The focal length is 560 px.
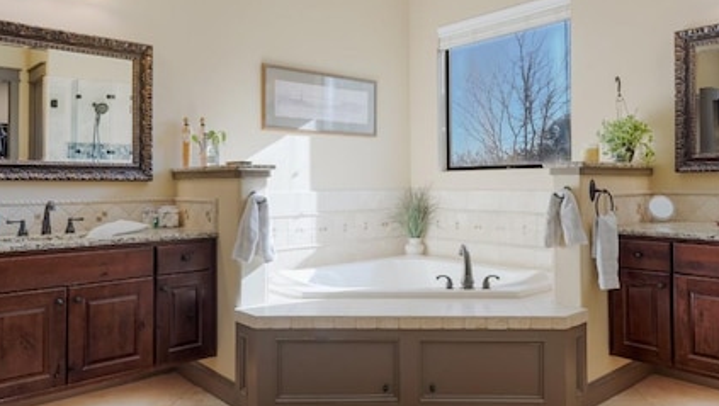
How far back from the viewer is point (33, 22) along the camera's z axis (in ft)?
10.6

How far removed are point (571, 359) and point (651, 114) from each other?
5.58ft

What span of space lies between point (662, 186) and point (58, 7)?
12.4 feet

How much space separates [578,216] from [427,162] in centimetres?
209

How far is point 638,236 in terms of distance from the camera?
2.94 meters

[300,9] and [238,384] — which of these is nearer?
[238,384]

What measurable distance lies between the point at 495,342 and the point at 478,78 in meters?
2.53

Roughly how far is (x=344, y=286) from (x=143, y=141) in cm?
164

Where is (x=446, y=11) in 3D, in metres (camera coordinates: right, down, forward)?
(0.74, -1.64, 4.63)

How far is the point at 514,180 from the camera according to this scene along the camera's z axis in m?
4.23

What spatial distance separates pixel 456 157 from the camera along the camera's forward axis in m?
4.71

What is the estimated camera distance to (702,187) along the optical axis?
3.21 m

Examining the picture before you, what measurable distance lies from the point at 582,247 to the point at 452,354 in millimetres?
889

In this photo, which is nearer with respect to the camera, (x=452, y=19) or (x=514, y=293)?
(x=514, y=293)

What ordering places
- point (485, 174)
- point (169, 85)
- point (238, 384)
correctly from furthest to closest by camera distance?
point (485, 174)
point (169, 85)
point (238, 384)

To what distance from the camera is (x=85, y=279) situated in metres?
2.87

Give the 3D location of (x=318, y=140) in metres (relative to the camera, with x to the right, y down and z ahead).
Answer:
(-0.31, -0.50, 4.36)

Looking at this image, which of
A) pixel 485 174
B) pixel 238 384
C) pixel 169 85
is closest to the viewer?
pixel 238 384

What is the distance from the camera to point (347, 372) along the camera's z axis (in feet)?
9.42

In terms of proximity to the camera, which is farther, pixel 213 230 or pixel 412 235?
pixel 412 235

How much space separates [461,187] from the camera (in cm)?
456

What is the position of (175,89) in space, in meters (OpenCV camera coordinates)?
(-1.19, -0.75, 3.70)

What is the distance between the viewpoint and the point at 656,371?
3.35 metres
